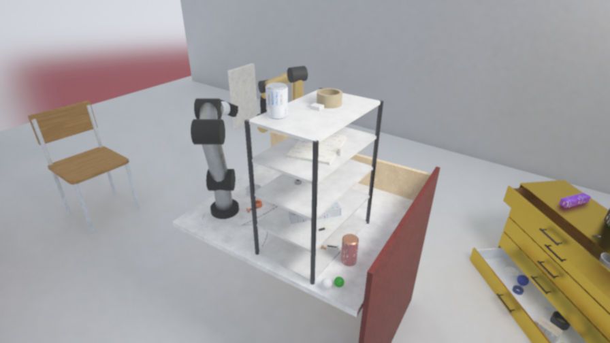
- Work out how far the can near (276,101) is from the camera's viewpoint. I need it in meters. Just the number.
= 1.2
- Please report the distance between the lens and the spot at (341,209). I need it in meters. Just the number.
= 1.6
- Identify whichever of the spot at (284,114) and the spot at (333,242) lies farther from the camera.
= spot at (333,242)
